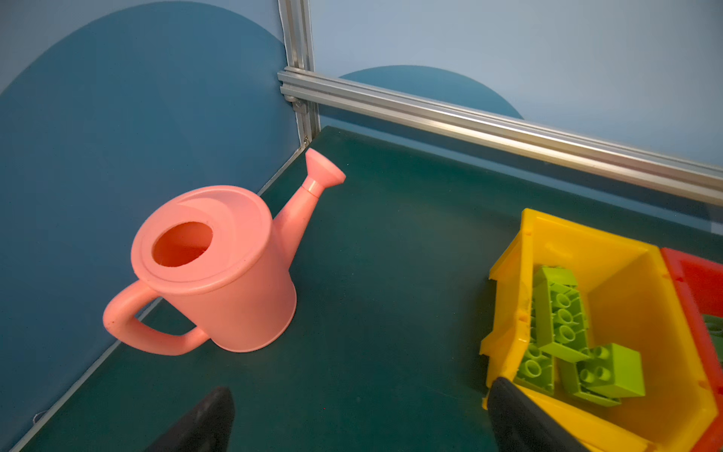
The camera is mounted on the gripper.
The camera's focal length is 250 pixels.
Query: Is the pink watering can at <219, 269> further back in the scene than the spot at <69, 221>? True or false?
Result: False.
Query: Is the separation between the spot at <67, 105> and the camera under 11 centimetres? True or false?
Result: False.
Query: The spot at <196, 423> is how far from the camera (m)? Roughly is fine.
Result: 0.07 metres.
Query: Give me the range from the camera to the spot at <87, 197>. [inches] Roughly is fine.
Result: 9 inches.
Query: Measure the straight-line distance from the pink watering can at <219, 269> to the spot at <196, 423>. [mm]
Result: 104 millimetres.
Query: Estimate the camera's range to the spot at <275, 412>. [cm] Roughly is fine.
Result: 22 centimetres.
